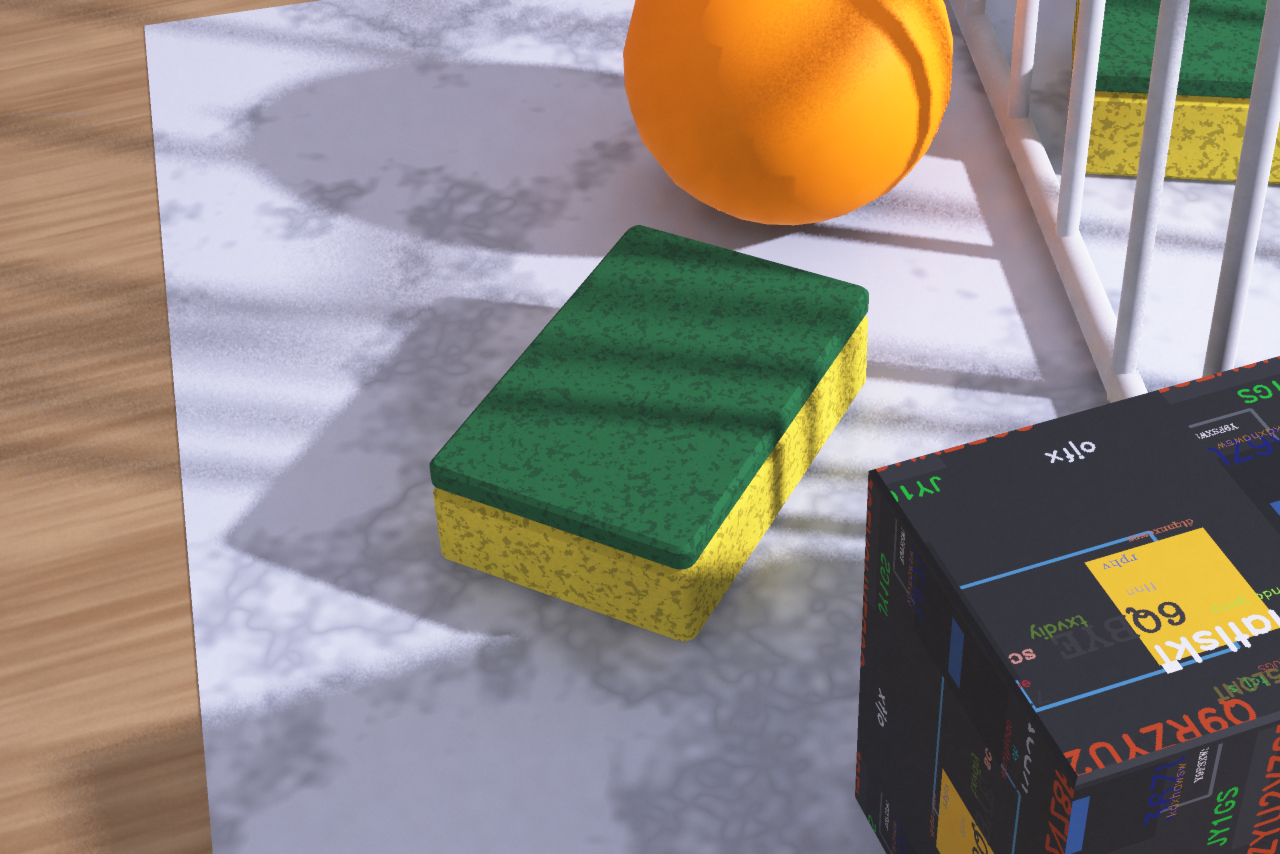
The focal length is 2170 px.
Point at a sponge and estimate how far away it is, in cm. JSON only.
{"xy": [653, 430], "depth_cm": 42.0}
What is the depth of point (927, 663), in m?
0.33
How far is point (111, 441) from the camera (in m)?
0.47
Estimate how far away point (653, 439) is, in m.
0.42
